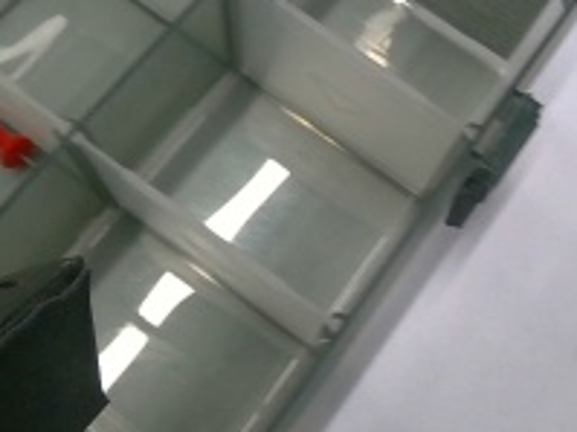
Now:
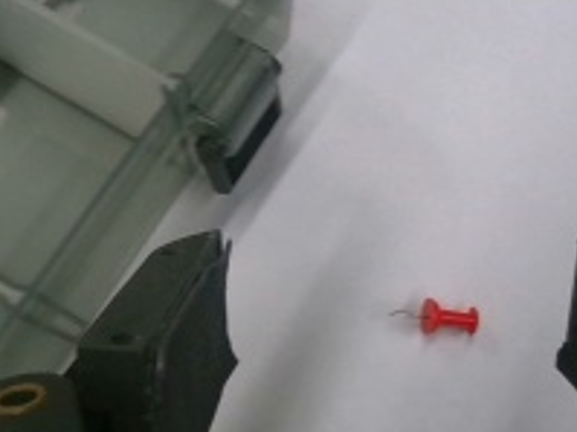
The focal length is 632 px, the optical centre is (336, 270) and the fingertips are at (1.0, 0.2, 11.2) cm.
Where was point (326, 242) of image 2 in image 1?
[538, 279]
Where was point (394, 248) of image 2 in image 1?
out of view
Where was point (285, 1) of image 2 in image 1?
[550, 57]
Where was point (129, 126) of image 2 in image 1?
[392, 161]
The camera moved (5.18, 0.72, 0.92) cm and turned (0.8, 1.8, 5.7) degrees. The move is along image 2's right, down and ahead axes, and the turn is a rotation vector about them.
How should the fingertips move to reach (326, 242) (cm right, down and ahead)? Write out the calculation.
In image 1: (538, 279)
Lens distortion: small
Corrected for the turn = (538, 279) rotated by (-0.8, -1.8, -5.7) degrees = (517, 269)
Parallax in x = 517 - 326 = 191 px
Pixels from centre = 517 - 336 = 181 px
Depth = (focal length × move right - pixels from centre × move ahead) / parallax = (632 × 5.18 - 181 × 0.92) / 191 = (3273.76 - 166.52) / 191 = 3107.24 / 191 = 16.3 cm
Right of the camera = (x - centre x) × depth / focal length = (326 - 336) × 16.3 / 632 = -0.3 cm
Down from the camera = (y - centre y) × depth / focal length = (242 - 270) × 16.3 / 632 = -0.7 cm
From the fingertips = (right, down, depth) - fingertips = (-0.3, -0.7, 16.3) - (1.0, 0.2, 11.2) = (-1.3, -0.9, 5.1) cm
If I closed now, would that point be between the fingertips? no
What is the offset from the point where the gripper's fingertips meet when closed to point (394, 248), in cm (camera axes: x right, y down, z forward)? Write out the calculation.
In image 1: out of view, so can't triangulate
Depth ≈ 16.4 cm
Right of the camera = (x - centre x) × depth / focal length = (394 - 336) × 16.4 / 632 = 1.5 cm
Down from the camera = (y - centre y) × depth / focal length = (248 - 270) × 16.4 / 632 = -0.6 cm
From the fingertips = (right, down, depth) - fingertips = (1.5, -0.6, 16.4) - (1.0, 0.2, 11.2) = (0.5, -0.8, 5.2) cm
If I closed now, would that point be between the fingertips? no
